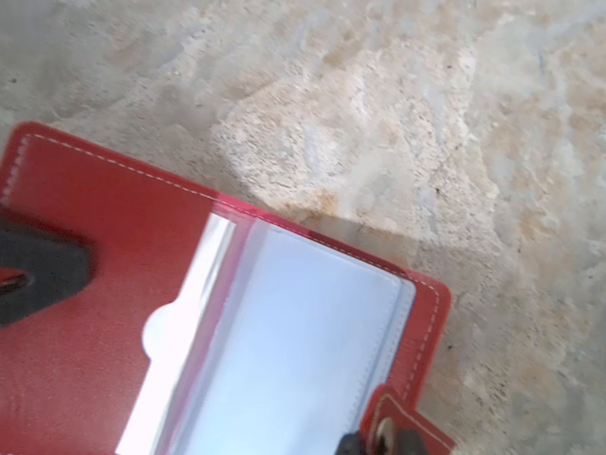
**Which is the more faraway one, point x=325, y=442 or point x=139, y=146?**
point x=139, y=146

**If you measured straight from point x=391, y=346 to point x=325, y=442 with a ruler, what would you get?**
~34 millimetres

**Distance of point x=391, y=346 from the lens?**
~119 millimetres

